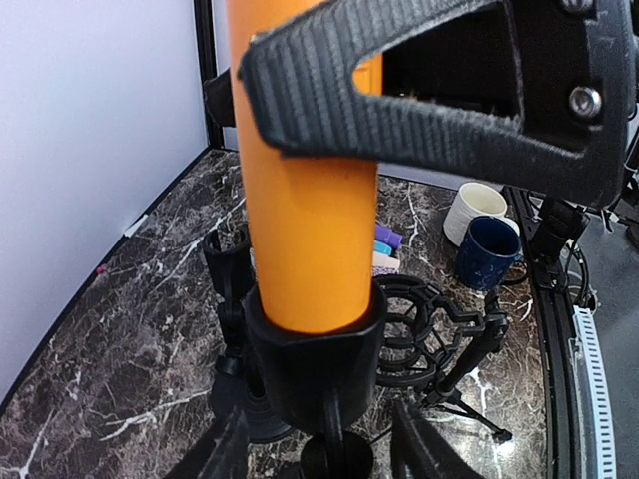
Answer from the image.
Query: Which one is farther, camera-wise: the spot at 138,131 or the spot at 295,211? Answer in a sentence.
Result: The spot at 138,131 is further.
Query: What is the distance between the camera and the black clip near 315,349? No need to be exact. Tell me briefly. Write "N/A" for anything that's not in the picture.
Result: Maybe 9 cm.
